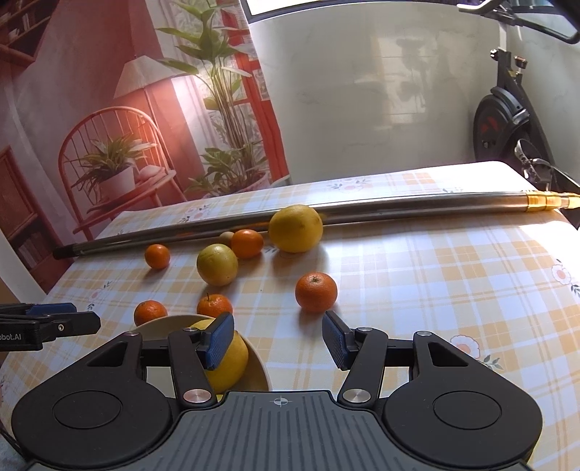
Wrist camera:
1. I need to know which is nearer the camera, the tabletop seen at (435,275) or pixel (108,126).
tabletop seen at (435,275)
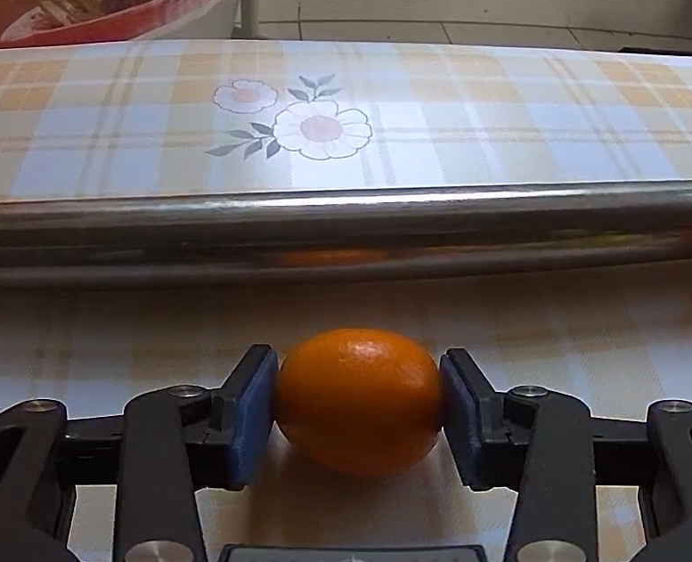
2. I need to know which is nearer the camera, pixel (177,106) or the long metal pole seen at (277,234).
long metal pole seen at (277,234)
